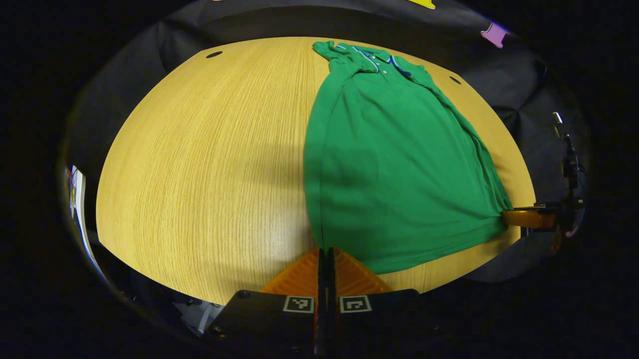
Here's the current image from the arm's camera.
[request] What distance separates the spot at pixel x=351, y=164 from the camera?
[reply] about 13.5 cm
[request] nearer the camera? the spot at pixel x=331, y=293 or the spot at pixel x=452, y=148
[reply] the spot at pixel x=331, y=293
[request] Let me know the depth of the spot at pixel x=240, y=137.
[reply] about 14.5 cm
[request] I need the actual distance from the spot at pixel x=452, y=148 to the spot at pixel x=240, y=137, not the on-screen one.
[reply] about 26.2 cm
